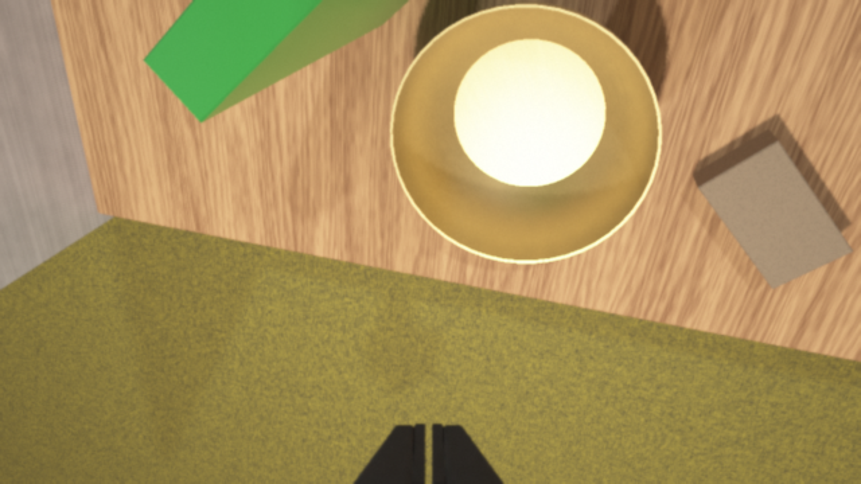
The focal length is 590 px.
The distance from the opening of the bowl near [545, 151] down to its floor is 6 cm.
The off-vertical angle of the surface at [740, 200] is 90°.
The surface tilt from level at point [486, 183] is 42°.
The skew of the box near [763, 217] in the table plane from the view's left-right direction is 48°.
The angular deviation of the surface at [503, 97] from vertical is 90°.
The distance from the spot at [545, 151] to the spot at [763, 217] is 13 cm.
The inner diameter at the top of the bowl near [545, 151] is 14 cm.
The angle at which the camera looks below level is 59°.
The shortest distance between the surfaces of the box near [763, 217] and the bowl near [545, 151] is 4 cm.
